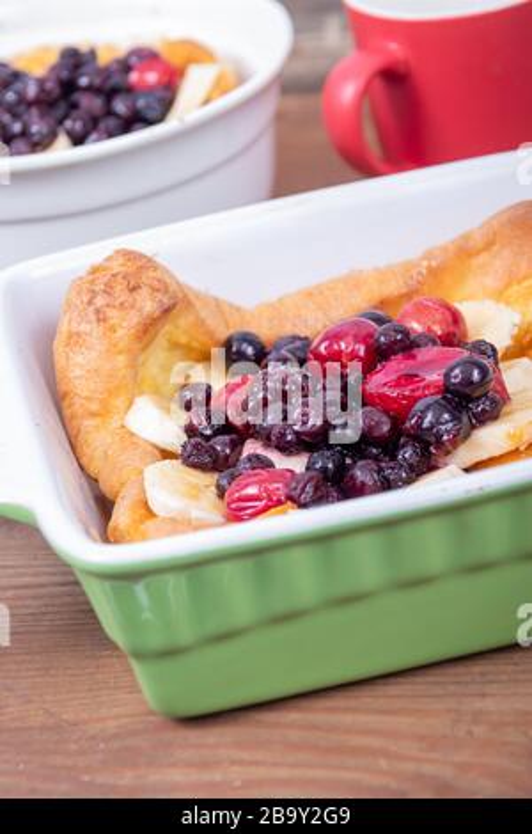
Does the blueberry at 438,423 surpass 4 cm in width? No
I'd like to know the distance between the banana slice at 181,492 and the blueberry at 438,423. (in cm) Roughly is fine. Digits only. 8
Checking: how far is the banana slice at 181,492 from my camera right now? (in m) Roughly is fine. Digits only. 0.68
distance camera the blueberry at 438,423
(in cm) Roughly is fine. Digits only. 66
